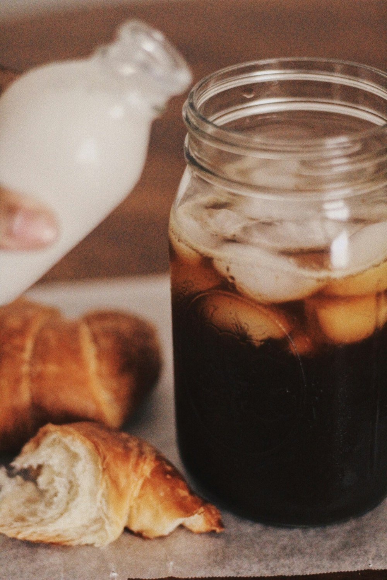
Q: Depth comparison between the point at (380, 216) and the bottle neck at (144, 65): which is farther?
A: the point at (380, 216)
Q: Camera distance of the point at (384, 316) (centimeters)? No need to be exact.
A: 55 centimeters
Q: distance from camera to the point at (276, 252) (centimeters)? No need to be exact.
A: 53 centimeters
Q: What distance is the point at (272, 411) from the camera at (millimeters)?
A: 562 millimeters
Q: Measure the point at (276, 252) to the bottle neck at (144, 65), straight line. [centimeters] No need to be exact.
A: 12 centimeters
